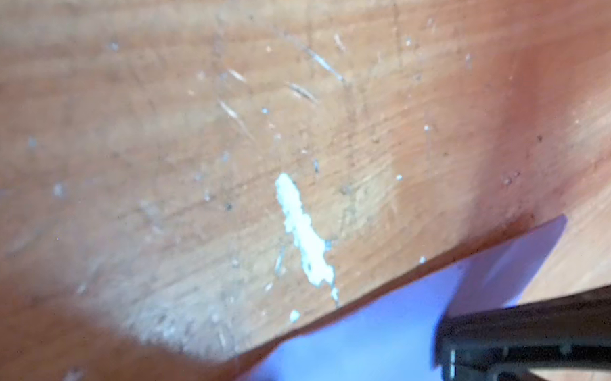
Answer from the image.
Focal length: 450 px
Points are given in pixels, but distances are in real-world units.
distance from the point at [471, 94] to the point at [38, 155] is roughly 11.7 cm
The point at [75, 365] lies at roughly 6.8 cm from the camera.
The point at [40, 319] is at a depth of 6.3 cm.
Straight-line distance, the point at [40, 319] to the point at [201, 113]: 3.9 cm.
